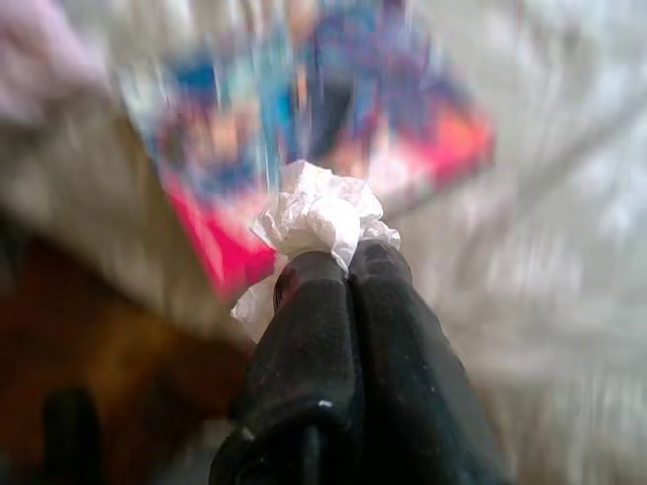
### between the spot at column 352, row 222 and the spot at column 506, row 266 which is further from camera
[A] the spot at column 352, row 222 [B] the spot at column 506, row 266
B

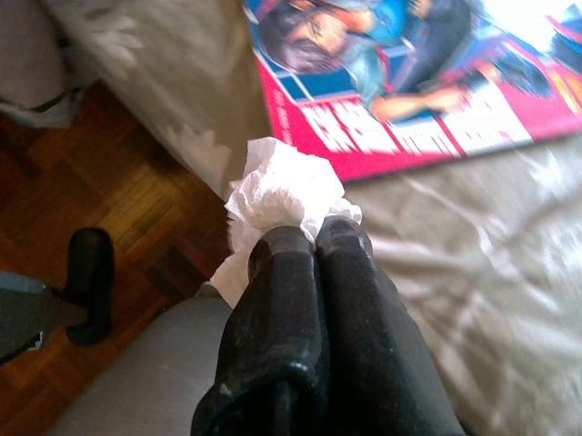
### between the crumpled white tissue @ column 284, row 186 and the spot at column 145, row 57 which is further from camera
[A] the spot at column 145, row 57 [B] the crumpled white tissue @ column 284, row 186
A

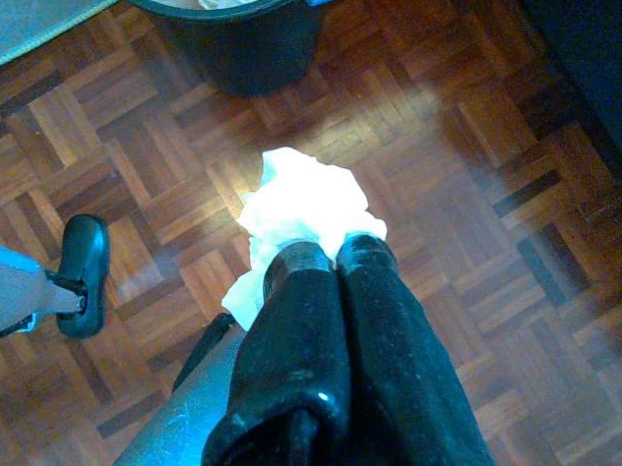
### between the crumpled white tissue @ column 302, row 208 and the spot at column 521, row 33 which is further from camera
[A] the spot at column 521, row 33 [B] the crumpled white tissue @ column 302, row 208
A

